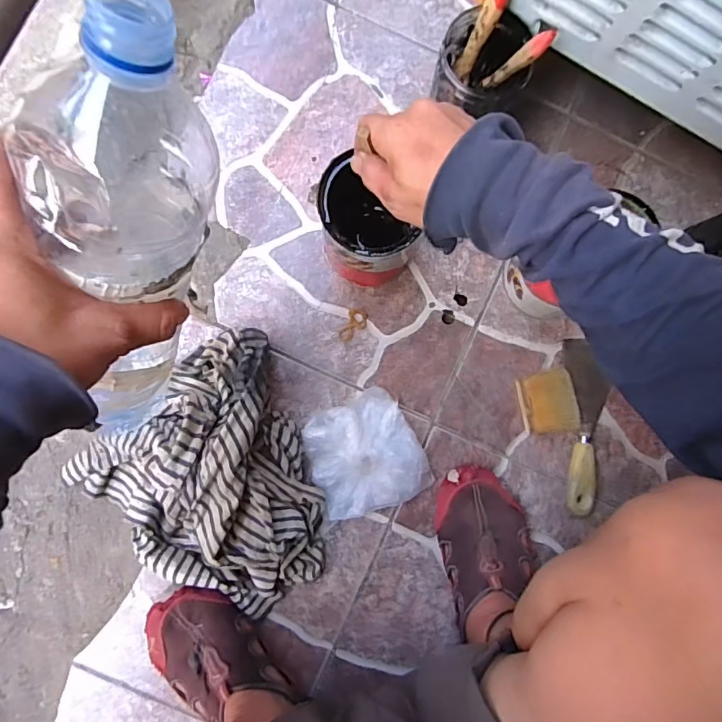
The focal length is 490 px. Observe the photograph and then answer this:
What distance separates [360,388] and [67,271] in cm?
36.3

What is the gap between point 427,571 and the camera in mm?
553

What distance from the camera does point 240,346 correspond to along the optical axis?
521 mm

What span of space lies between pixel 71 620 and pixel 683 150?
88.7 cm

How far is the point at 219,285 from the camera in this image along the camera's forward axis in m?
0.557

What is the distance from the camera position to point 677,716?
18.3 cm

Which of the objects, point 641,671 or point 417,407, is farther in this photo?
point 417,407

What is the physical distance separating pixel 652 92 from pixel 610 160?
0.359 ft

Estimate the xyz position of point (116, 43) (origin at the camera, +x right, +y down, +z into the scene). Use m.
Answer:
(-0.086, -0.112, 0.175)

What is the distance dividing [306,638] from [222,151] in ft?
1.824

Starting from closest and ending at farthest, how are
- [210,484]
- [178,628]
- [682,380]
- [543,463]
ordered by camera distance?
[682,380]
[210,484]
[178,628]
[543,463]

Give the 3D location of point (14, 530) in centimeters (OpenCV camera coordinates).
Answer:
(-38.4, 18.9, 55.0)

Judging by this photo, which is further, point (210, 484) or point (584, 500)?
point (584, 500)

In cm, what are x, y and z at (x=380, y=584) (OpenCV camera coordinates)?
(2.2, 25.2, 55.3)

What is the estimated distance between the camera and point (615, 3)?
0.401 meters

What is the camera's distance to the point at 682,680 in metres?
0.180

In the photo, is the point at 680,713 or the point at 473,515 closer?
the point at 680,713

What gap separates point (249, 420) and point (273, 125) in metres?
0.343

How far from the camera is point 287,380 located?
55.0 centimetres

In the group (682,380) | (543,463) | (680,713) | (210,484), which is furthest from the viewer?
(543,463)

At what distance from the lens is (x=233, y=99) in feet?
1.879

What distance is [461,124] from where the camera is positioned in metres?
0.293

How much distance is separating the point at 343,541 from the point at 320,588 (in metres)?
0.058
